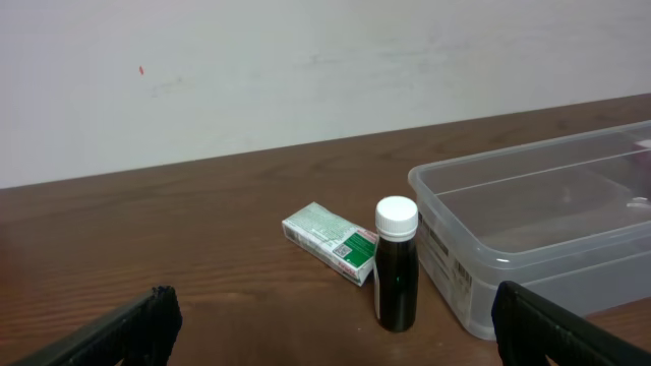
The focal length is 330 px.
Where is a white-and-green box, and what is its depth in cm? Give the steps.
Position in the image: (331, 240)
Edge pixels: (319, 258), (346, 220)
Apparent span = √((346 − 319)² + (258 − 220)²) = 47 px
Real span ≈ 4.9 cm
Depth = focal length × real span / apparent span = 330 × 4.9 / 47 = 34.4 cm
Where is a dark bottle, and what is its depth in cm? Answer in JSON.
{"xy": [396, 266], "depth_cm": 24.0}
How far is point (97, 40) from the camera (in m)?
0.496
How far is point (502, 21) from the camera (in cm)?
56.6
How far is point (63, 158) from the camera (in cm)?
57.5
